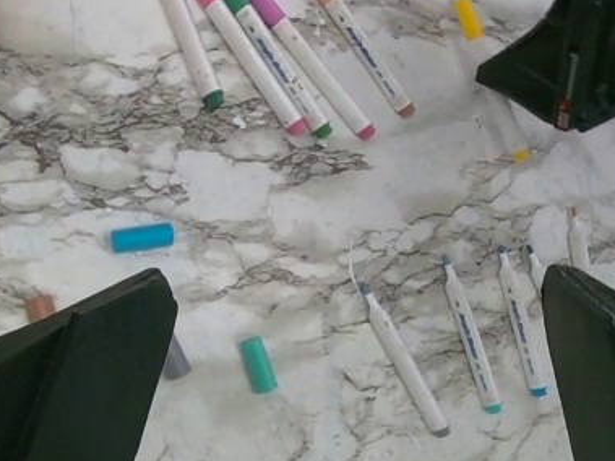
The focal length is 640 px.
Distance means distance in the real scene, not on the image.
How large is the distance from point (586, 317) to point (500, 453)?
0.35 meters

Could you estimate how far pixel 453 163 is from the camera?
0.45 m

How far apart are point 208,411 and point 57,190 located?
14.1cm

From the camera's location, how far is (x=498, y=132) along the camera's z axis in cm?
47.1

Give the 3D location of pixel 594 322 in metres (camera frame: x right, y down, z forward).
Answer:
(0.052, 0.017, 0.110)

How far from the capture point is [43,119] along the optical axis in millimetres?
346

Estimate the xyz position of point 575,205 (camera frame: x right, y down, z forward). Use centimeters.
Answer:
(21.7, -2.0, 49.4)

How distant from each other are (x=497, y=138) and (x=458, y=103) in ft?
0.14

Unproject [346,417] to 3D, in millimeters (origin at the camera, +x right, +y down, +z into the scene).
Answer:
(24, 113, 390)

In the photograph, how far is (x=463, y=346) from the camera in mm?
430

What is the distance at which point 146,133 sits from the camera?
1.200ft

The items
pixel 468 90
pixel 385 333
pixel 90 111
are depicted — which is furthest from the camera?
pixel 468 90

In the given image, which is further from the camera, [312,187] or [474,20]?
[474,20]

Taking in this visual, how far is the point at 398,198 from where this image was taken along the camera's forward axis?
0.43 metres

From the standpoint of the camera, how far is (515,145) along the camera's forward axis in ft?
1.56

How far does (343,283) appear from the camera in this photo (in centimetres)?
40.1

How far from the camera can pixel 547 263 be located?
1.550 ft

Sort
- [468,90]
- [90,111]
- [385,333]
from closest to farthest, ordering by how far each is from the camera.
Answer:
[90,111]
[385,333]
[468,90]

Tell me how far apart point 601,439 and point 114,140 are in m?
0.31

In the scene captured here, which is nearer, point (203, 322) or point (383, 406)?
point (203, 322)

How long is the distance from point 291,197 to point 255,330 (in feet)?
0.27

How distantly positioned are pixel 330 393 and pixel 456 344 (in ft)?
0.32
